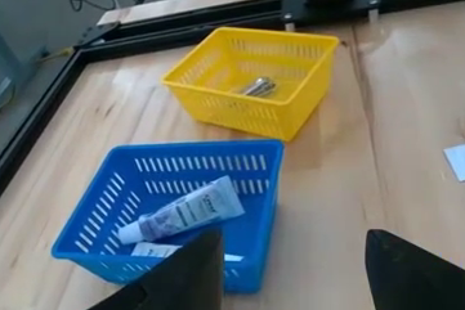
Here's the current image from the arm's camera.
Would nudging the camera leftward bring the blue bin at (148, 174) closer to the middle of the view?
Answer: yes
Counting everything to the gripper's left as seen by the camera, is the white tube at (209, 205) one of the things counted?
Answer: yes
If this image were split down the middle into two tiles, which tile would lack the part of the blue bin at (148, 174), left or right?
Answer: right
